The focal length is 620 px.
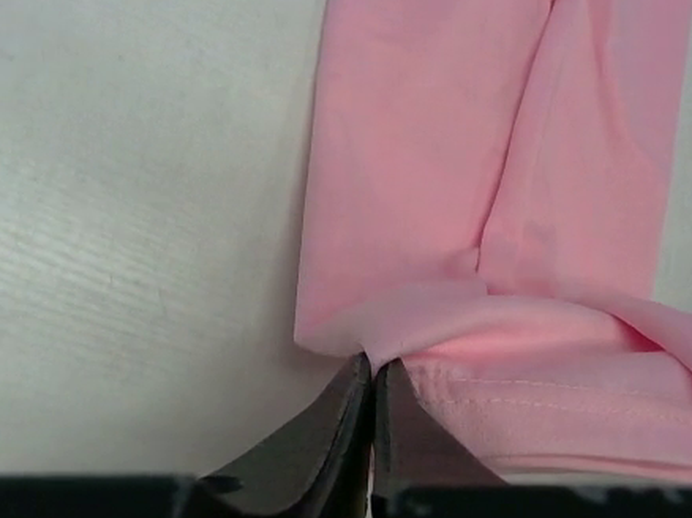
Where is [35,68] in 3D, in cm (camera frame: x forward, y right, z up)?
(22.0, -10.3, 6.3)

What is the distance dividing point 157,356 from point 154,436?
0.03 meters

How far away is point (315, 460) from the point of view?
83 millimetres

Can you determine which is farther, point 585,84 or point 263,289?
point 585,84

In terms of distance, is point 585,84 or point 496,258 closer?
point 496,258

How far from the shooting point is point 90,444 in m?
0.21

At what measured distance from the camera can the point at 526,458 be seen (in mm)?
159

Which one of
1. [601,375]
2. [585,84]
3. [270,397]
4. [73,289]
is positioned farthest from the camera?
[585,84]

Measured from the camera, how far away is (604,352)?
0.594 ft

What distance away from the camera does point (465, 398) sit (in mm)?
154

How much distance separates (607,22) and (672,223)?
0.12 metres

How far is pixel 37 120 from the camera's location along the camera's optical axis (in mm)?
218

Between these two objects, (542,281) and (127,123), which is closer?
(127,123)

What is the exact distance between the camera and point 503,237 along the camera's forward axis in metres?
0.29

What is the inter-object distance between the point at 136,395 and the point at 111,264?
0.05 meters

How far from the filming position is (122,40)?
0.23 metres

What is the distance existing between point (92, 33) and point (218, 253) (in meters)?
0.09

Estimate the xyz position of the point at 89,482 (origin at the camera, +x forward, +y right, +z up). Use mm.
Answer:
(34, -14, -12)

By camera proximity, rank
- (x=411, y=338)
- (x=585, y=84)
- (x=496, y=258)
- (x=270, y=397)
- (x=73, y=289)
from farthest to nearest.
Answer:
(x=585, y=84) → (x=496, y=258) → (x=270, y=397) → (x=73, y=289) → (x=411, y=338)

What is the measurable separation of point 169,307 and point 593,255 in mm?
214

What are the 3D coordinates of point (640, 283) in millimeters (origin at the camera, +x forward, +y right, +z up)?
(331, 163, -13)

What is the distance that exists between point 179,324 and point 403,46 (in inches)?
6.20

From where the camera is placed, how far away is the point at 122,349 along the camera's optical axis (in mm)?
218
